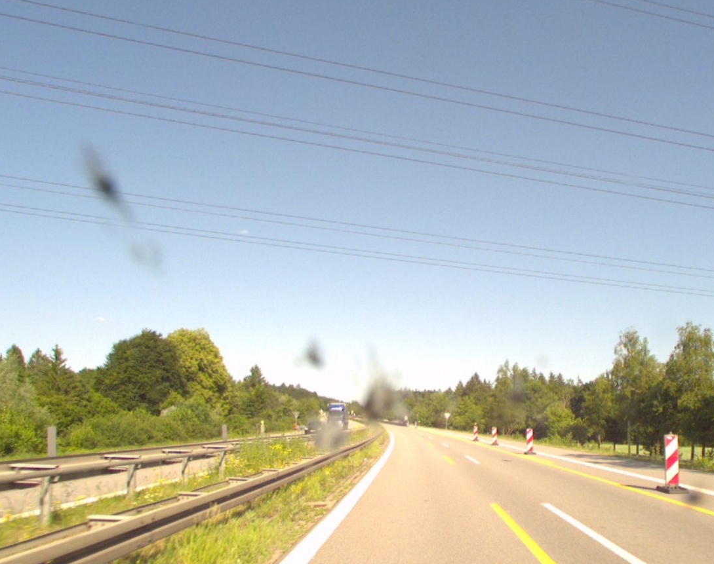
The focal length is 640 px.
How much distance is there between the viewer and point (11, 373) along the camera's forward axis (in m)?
35.0

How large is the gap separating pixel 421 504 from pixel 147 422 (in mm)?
34494

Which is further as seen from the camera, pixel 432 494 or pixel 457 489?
pixel 457 489

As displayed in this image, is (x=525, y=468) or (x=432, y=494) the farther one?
(x=525, y=468)

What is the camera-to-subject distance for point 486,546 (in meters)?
7.30

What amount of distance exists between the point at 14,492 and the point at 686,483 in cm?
1357

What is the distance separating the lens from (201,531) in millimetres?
7041

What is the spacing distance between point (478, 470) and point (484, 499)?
24.0 feet

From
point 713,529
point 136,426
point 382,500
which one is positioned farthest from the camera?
point 136,426

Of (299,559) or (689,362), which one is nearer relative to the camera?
(299,559)

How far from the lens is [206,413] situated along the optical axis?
5550 cm

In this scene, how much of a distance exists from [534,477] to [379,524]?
8707mm

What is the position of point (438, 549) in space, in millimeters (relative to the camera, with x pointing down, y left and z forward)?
(3206, -1007, 7261)

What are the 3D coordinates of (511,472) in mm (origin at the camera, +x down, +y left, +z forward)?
(5638, -4712, 18228)

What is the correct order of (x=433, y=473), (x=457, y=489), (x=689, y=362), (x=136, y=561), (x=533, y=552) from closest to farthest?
(x=136, y=561) < (x=533, y=552) < (x=457, y=489) < (x=433, y=473) < (x=689, y=362)

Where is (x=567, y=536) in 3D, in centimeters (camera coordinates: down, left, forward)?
(329, -280, 775)

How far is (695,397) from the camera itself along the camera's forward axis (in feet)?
203

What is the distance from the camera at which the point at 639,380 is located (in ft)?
247

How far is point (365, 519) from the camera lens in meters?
9.97

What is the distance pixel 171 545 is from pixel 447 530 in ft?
13.5

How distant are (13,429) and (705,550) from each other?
28.6 m

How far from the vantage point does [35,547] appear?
4619 mm

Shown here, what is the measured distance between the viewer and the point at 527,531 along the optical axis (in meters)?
8.26
